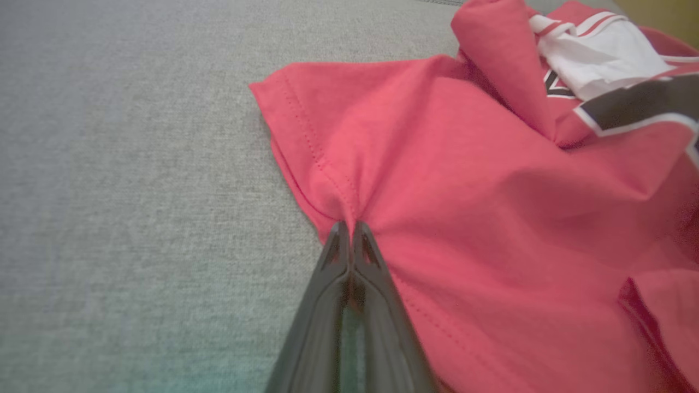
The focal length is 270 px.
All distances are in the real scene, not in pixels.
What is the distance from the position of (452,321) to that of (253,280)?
6.7 cm

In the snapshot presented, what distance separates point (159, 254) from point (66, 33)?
17.9 cm

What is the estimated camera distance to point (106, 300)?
0.078m

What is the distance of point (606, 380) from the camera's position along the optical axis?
0.082 m

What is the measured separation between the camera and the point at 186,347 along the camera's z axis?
2.98 inches

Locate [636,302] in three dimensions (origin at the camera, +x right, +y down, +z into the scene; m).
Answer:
(0.108, 0.035, 0.094)

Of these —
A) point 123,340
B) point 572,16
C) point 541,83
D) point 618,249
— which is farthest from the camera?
point 572,16

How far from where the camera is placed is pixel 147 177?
0.330 ft

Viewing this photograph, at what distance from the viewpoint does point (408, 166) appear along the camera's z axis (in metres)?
0.116

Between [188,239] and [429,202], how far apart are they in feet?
0.287

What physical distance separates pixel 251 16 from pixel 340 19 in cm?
6.3

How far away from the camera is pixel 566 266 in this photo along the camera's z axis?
102 mm

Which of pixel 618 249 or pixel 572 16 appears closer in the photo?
pixel 618 249

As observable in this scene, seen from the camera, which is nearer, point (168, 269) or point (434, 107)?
point (168, 269)

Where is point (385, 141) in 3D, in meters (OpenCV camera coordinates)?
(0.016, -0.029, 0.116)

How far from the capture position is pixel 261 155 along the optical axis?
0.112 metres

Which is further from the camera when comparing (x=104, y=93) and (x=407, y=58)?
(x=407, y=58)

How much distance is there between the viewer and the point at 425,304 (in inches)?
3.53

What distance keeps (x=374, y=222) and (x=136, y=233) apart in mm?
83

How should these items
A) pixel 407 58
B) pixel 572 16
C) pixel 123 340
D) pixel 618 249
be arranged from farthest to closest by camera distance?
pixel 572 16, pixel 407 58, pixel 618 249, pixel 123 340

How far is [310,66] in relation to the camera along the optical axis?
127 mm

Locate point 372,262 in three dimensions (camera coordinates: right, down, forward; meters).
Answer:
(0.007, 0.017, 0.084)

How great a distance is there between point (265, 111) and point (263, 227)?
0.179 feet
